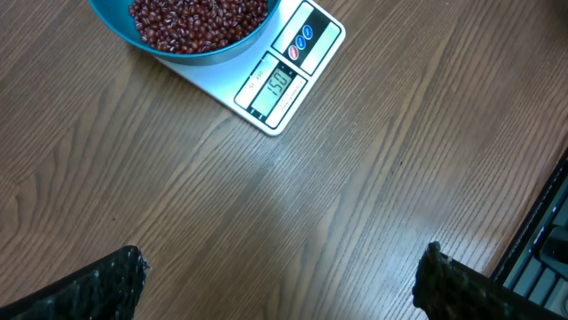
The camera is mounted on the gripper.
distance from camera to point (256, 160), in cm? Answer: Depth: 32.5 cm.
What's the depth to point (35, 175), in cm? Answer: It's roughly 30.5 cm from the lens.
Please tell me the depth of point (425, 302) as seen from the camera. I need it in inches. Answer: The camera is 3.6 in from point (425, 302).
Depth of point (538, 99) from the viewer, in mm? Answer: It's roughly 361 mm from the lens.
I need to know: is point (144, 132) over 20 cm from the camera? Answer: yes
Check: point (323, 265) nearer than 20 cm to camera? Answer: no
